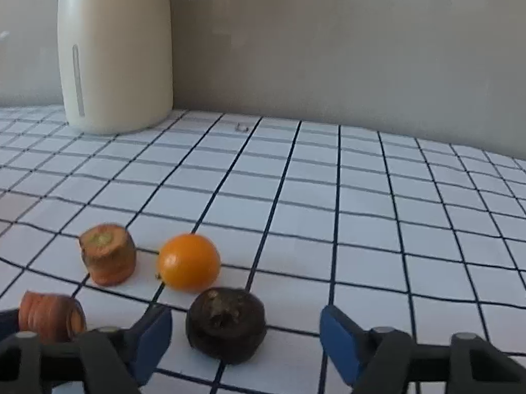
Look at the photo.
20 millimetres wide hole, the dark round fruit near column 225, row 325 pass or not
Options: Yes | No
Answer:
No
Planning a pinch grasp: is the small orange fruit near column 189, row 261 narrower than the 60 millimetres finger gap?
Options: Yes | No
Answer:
Yes
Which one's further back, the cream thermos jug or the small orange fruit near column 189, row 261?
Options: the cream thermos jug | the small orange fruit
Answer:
the cream thermos jug
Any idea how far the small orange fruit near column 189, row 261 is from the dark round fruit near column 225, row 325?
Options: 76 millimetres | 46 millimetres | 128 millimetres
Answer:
46 millimetres
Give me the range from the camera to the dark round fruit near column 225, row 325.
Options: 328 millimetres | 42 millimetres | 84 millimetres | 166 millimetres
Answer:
166 millimetres
